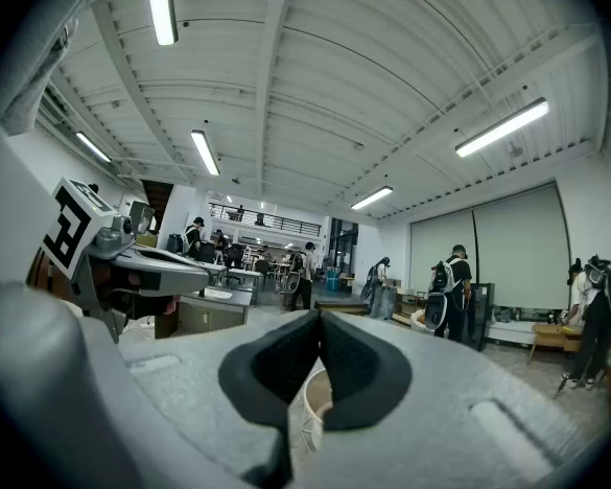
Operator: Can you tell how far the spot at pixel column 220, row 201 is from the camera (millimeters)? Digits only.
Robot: 5851
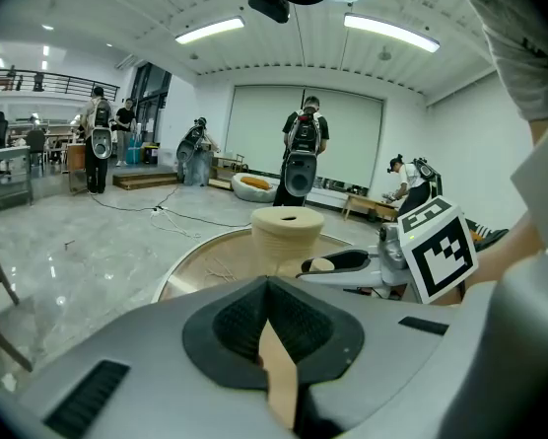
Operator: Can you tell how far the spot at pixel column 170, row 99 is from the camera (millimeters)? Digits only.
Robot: 3349
